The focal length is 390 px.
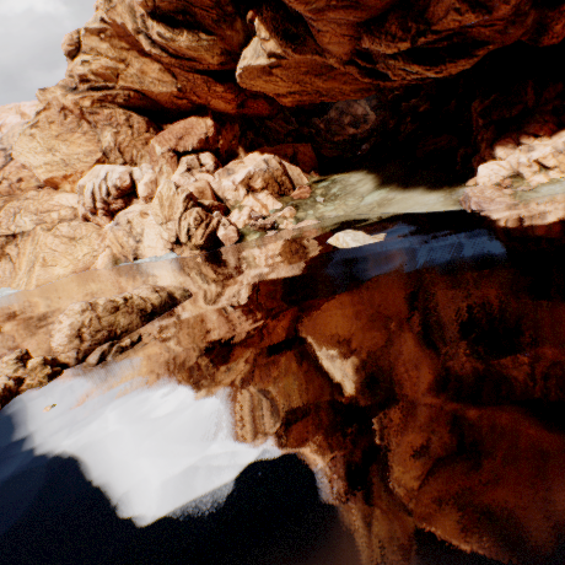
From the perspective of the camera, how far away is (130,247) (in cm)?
4819

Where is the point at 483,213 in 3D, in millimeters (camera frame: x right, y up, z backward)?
(13700, 4893, -27393)

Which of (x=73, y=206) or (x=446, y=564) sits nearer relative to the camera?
(x=446, y=564)

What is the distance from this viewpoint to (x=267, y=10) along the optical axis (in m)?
32.8

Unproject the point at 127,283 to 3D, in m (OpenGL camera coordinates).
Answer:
(-14.98, 0.06, -37.15)

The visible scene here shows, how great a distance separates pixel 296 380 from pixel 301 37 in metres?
31.0

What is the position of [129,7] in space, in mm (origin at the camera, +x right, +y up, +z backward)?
(-17455, 31284, -40699)

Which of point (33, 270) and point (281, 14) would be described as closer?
point (281, 14)

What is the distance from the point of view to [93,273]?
161 ft

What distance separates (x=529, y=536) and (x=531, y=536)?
19 mm

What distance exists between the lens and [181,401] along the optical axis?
46.6ft

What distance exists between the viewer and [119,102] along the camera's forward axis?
52612 millimetres

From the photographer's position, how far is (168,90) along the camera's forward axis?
48.8 metres

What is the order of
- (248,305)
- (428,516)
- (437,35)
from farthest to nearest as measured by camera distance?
(437,35) > (248,305) > (428,516)

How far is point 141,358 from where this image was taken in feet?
61.6

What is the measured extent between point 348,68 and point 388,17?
770cm

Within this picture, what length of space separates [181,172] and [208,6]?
61.5 feet

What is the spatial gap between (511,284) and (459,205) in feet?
53.5

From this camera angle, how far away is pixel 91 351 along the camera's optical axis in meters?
20.6

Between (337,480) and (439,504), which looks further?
(337,480)

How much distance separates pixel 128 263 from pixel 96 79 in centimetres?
2638

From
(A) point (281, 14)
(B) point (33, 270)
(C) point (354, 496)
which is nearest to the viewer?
(C) point (354, 496)

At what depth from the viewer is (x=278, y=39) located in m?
32.7
